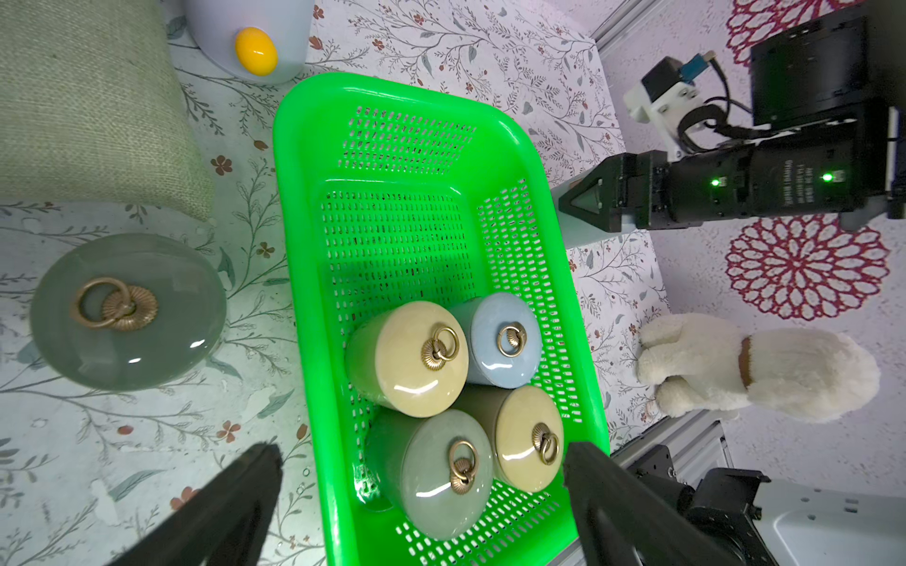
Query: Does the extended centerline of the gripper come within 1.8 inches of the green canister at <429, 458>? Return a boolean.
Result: False
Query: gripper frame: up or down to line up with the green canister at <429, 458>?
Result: Down.
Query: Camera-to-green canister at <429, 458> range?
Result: Roughly 8 inches.
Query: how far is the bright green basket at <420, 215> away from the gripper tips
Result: Roughly 11 inches.
